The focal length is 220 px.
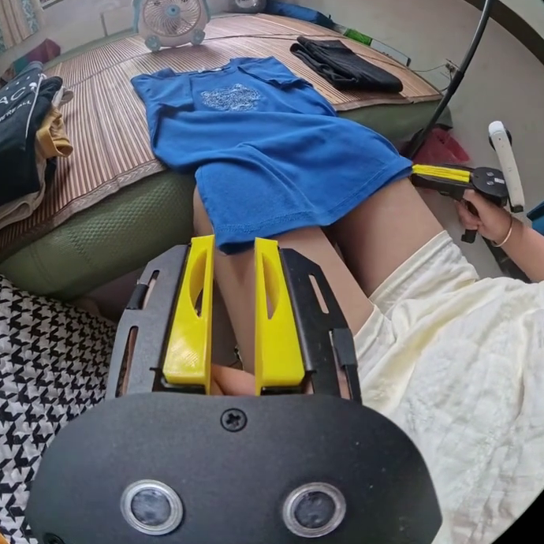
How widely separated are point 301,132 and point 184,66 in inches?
21.82

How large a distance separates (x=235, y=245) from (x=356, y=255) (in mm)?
234

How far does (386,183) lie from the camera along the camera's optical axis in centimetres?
34.9

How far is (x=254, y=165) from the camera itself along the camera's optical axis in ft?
1.008

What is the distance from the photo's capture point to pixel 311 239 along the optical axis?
1.023ft

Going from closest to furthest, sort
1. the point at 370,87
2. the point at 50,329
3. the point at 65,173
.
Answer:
the point at 50,329 < the point at 65,173 < the point at 370,87

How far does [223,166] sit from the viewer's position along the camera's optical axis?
12.18 inches

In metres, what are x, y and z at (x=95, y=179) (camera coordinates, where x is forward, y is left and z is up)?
(0.316, 0.339, 0.177)

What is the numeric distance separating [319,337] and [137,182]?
0.412 m

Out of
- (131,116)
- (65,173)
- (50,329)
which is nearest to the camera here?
(50,329)

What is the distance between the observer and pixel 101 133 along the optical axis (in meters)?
0.349

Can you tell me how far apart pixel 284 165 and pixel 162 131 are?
0.906 feet

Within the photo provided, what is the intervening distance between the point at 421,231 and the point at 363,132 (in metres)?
0.207

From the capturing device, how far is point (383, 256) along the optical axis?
0.359 metres

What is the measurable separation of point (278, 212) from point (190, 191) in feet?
0.637

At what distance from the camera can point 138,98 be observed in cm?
40.6

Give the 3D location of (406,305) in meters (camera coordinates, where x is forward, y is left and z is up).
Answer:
(0.301, -0.200, -0.052)

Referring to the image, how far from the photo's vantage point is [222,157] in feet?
1.012

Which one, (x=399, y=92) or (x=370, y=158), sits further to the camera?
(x=399, y=92)

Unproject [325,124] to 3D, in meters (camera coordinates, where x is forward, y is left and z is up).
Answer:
(0.371, -0.114, 0.281)

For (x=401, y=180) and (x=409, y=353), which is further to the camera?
(x=401, y=180)

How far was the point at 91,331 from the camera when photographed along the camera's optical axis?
1.313 ft
